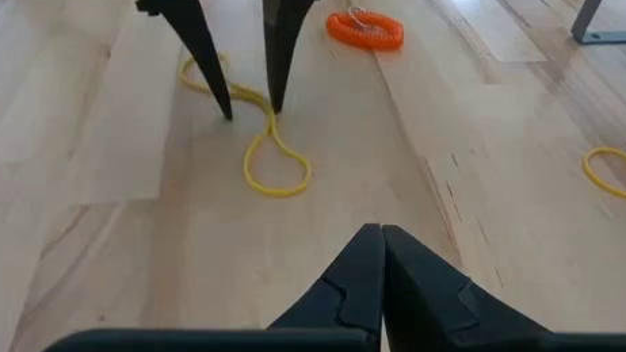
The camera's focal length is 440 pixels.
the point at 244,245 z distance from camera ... 20 cm
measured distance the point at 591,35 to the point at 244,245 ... 33 cm
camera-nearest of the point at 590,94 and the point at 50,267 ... The point at 50,267
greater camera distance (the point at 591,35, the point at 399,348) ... The point at 591,35
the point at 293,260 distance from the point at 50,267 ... 10 cm
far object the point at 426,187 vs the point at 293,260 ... The point at 426,187
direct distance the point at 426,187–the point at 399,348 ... 15 cm
